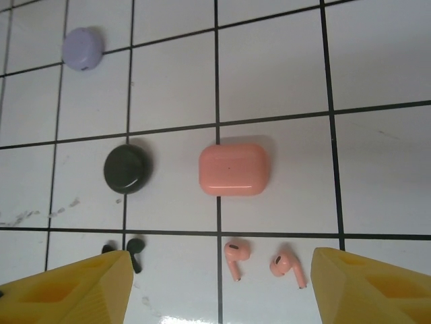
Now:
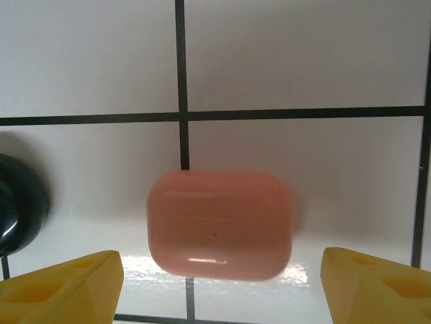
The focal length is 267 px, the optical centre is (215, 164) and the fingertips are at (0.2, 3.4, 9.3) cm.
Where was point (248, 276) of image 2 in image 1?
[246, 193]
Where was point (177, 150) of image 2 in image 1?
[214, 139]
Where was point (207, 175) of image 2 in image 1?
[227, 144]
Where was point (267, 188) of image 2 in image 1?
[253, 147]
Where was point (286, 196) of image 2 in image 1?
[263, 153]
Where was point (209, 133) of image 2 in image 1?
[229, 131]
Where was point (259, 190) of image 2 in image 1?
[249, 148]
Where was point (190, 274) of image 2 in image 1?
[219, 193]
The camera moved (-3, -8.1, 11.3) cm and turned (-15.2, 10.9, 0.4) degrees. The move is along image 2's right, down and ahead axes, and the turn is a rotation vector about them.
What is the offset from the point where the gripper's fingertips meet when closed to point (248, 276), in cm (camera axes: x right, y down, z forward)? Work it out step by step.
Same point in image 1: (246, 193)
Lens distortion: small
With the camera's turn undone = (246, 193) rotated by (15.2, -10.9, -0.4) degrees = (195, 121)
Shift in y = 121 − 276 = -155 px
Pixels from centre = 121 − 164 = -43 px
Depth = (focal length × move down − pixels from centre × move ahead) ÷ shift = (267 × (-8.1) − (-43) × 11.3) ÷ (-155) = (-2162.7 − (-485.9)) ÷ (-155) = -1676.8 ÷ (-155) = 10.8 cm
Right of the camera = (x − centre x) × depth ÷ focal length = (248 − 215) × 10.8 ÷ 267 = 1.3 cm
Down from the camera = (y − centre y) × depth ÷ focal length = (276 − 164) × 10.8 ÷ 267 = 4.5 cm
From the fingertips = (right, down, depth) − fingertips = (1.3, 4.5, 10.8) − (0.2, 3.4, 9.3) = (1.1, 1.1, 1.5) cm
Would the fingertips close on that exact spot? maybe
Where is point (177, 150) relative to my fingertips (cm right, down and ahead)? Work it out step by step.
Same point in image 1: (214, 139)
Lens distortion: small
With the camera's turn undone = (214, 139) rotated by (15.2, -10.9, -0.4) degrees = (160, 63)
Shift in y = 63 − 150 = -87 px
Pixels from centre = 63 − 164 = -101 px
Depth = (focal length × move down − pixels from centre × move ahead) ÷ shift = (267 × (-8.1) − (-101) × 11.3) ÷ (-87) = (-2162.7 − (-1141.3)) ÷ (-87) = -1021.4 ÷ (-87) = 11.7 cm
Right of the camera = (x − centre x) × depth ÷ focal length = (177 − 215) × 11.7 ÷ 267 = -1.7 cm
Down from the camera = (y − centre y) × depth ÷ focal length = (150 − 164) × 11.7 ÷ 267 = -0.6 cm
From the fingertips = (right, down, depth) − fingertips = (-1.7, -0.6, 11.7) − (0.2, 3.4, 9.3) = (-1.9, -4.0, 2.4) cm
Would the fingertips close on that exact spot? no
